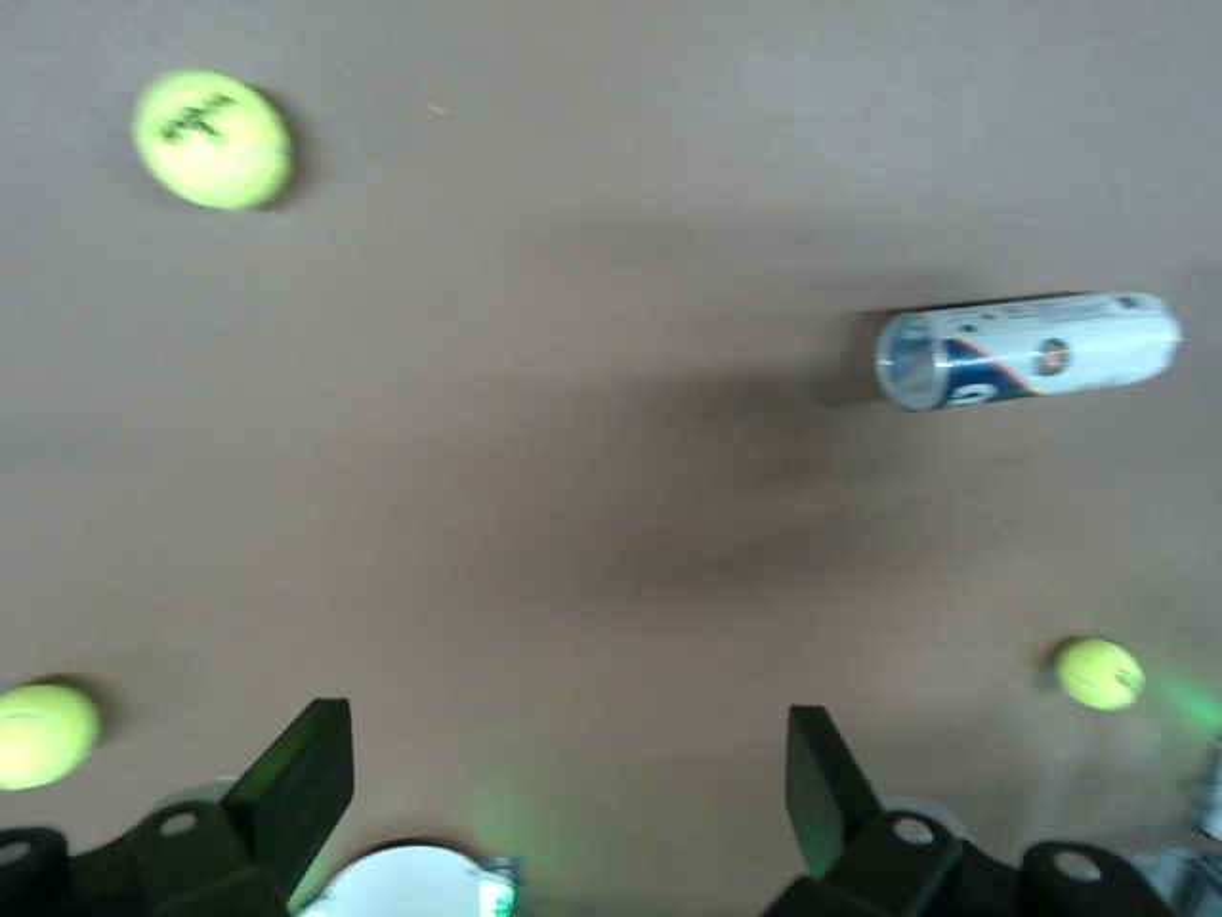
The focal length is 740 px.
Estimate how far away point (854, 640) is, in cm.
69.1
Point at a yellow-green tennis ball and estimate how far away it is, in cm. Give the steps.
Position in the image: (210, 138)
Edge pixels: (184, 197), (241, 83)
Size in pixels = √((241 - 184)² + (197 - 83)²) = 127 px
True size ≈ 6.7 cm
Distance = focal length × true size / size in pixels = 740 × 6.7 / 127 = 39.0 cm
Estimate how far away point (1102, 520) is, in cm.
70.7
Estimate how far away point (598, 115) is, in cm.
46.8
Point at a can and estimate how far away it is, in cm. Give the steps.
Position in the image: (1045, 344)
Edge pixels: (877, 366), (1180, 329)
Size in pixels = √((1180 - 877)² + (366 - 329)²) = 305 px
True size ≈ 22.2 cm
Distance = focal length × true size / size in pixels = 740 × 22.2 / 305 = 53.9 cm
